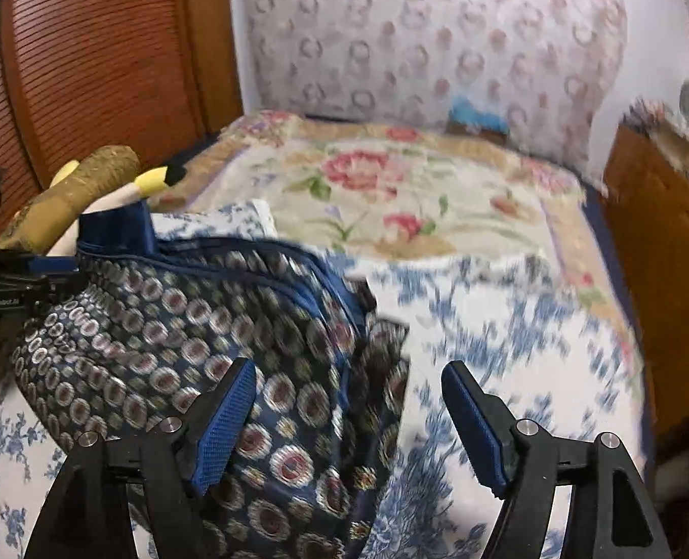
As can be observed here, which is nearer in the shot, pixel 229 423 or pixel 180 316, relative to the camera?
pixel 229 423

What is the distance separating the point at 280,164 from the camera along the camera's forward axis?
959 millimetres

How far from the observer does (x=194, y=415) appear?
7.6cm

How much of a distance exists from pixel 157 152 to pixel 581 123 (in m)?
2.113

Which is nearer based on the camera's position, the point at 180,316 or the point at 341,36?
the point at 180,316

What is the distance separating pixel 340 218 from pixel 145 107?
0.851m

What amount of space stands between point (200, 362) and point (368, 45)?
75.77 inches

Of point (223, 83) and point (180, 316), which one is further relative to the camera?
point (223, 83)

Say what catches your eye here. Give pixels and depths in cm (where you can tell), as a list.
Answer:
- sheet (509, 350): 17.3 cm
- slatted wooden door (79, 71)

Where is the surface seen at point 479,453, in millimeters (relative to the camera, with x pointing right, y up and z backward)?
(39, -50, -73)

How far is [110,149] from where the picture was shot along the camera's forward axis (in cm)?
30.7

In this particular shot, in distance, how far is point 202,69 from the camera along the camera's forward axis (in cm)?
98.7

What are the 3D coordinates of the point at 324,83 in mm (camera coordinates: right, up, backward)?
(-129, 1244, -1699)

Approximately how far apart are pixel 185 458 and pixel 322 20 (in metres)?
2.086

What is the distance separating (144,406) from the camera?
127 mm

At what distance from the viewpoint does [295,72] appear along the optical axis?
1696mm

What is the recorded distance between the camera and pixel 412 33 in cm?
131.4

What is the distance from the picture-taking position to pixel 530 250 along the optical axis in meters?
0.647
